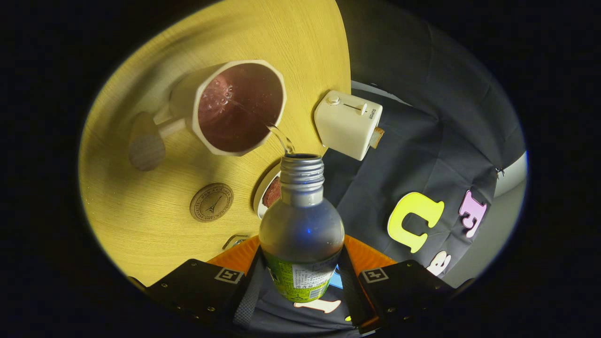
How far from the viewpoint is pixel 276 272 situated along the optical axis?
0.10m

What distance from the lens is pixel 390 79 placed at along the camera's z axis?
0.59 metres

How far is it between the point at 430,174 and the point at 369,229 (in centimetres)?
46.4

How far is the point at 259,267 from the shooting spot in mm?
94

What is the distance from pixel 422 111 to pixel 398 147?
14.76 inches

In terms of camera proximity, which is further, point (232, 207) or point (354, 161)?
point (354, 161)

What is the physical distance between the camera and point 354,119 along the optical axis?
0.33m

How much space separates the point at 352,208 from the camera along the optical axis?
65.8 centimetres

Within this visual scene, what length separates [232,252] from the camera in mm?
98

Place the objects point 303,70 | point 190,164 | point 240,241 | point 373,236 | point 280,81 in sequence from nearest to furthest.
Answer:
1. point 280,81
2. point 190,164
3. point 303,70
4. point 240,241
5. point 373,236

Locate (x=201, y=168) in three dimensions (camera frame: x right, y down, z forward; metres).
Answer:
(-0.157, -0.012, 0.197)

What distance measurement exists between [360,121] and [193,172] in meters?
0.36

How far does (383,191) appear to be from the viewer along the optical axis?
0.65 m

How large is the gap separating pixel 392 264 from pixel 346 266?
3.4 centimetres

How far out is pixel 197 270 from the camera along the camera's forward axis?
0.06m

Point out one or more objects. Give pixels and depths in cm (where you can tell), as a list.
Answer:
- cup (237,107)
- bottle (300,230): 8.7 cm

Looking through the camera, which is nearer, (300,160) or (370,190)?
(300,160)

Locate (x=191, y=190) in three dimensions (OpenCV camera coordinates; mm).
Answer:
(-178, 28, 196)
